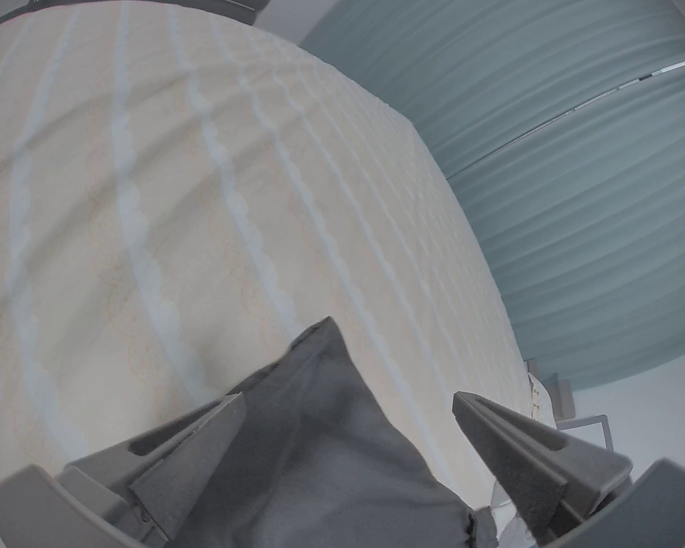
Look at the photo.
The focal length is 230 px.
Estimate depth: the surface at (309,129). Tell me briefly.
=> 28 centimeters, roughly.
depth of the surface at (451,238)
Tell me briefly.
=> About 59 centimeters.
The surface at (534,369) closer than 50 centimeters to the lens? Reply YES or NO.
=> NO
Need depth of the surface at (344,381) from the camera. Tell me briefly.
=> Somewhere near 16 centimeters.
